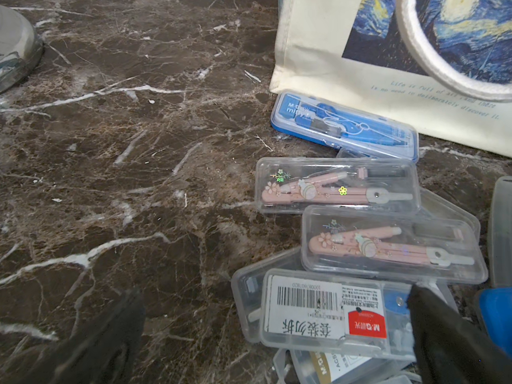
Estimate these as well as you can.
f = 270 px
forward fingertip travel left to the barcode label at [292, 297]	49 millimetres
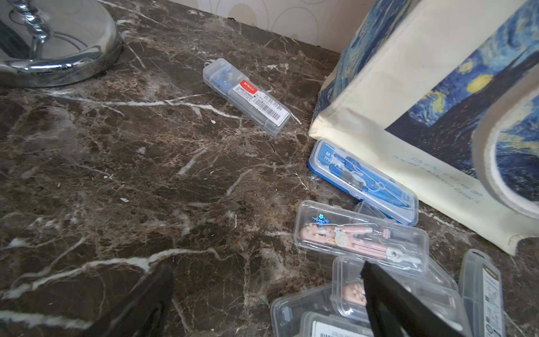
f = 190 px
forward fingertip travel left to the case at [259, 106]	190 millimetres
